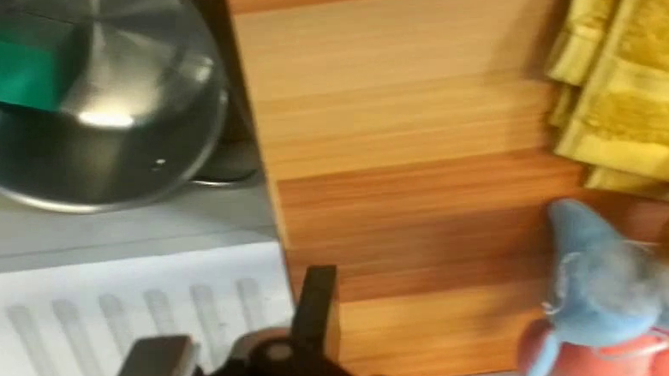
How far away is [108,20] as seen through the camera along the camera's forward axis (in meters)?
0.281

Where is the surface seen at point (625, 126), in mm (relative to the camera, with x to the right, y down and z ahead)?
(98, -21, 203)

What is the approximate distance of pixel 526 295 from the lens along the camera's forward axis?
0.816ft

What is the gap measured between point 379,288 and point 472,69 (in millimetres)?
95

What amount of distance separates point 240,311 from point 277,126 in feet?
0.273

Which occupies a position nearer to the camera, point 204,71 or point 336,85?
point 336,85

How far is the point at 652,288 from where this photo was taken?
7.43 inches

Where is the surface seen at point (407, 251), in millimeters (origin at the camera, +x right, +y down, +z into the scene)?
(28, 25, 242)

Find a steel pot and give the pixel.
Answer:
[152, 20]

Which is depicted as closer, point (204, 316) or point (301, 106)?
point (301, 106)

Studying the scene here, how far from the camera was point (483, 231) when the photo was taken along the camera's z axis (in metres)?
0.236

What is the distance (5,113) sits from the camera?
30.3cm

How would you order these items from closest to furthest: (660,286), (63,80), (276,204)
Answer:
(660,286) → (276,204) → (63,80)

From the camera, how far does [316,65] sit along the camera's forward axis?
21.0cm

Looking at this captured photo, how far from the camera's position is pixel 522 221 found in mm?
232

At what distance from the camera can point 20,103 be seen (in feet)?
0.963

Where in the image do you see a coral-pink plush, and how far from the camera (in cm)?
(622, 367), 22.5 cm

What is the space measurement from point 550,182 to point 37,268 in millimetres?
198

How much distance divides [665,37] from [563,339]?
0.352ft

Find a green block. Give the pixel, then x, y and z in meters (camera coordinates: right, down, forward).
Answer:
(20, 70), at (-0.133, -0.050, 0.289)
